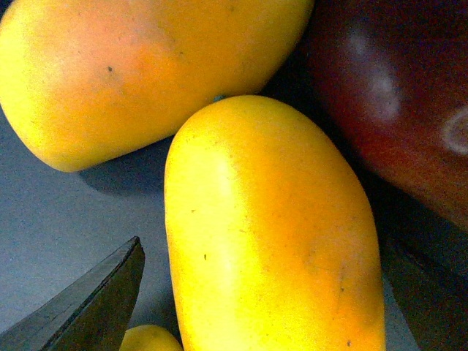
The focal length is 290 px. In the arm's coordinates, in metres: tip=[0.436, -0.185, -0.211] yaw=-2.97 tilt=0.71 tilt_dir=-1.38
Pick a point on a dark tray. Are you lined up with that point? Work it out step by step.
Dark tray: at (59, 220)
Where the gripper would land if lowered straight down: (257, 244)
Offset right in the image ≈ -0.084 m
Offset up in the image ≈ 0.007 m
Image right, in the arm's axes = (cos(yaw), sin(yaw)) = (cos(-2.97), sin(-2.97)) = (-0.985, -0.171)
Image up, in the arm's axes = (-sin(yaw), cos(yaw)) = (0.171, -0.985)
Move = offset right × image right + offset up × image up = -0.084 × (-0.985, -0.171) + 0.007 × (0.171, -0.985) = (0.084, 0.007) m
New position = tip + move = (0.436, -0.185) + (0.084, 0.007) = (0.520, -0.178) m
Length of the move = √(0.084² + 0.007²) = 0.084 m
Lined up (within 0.02 m)? 0.084 ≥ 0.02, so no
